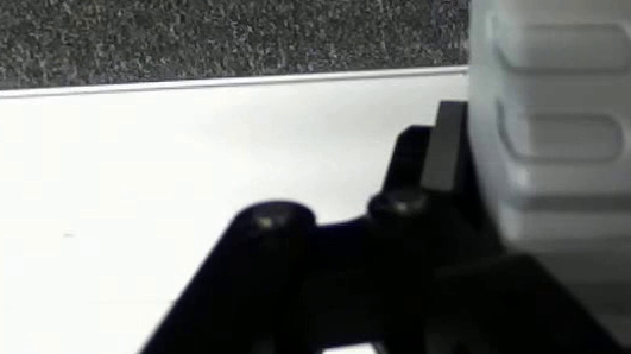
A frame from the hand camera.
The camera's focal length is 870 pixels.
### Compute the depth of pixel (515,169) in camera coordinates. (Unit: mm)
approx. 126 mm

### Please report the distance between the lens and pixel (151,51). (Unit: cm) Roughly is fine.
approx. 98 cm

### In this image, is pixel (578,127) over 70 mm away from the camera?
yes

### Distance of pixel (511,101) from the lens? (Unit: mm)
approx. 127 mm

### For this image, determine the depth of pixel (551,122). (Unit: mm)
approx. 125 mm

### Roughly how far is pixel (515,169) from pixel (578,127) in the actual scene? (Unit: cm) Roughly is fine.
approx. 1 cm

